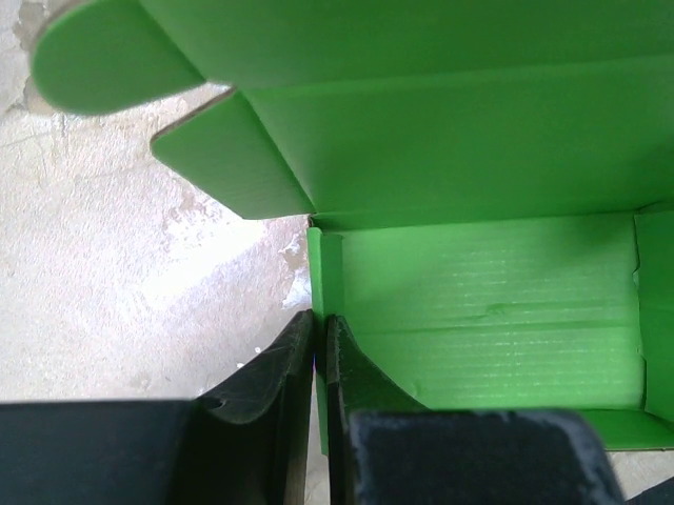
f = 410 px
the spot at pixel (x=450, y=461)–the spot at pixel (x=116, y=197) distance (millimetres):
177
deeper object, the spot at pixel (x=319, y=176) vs the spot at pixel (x=450, y=461):
spot at pixel (x=319, y=176)
the spot at pixel (x=464, y=249) depth (millimetres):
152
the spot at pixel (x=494, y=394) camera range (millimetres):
156
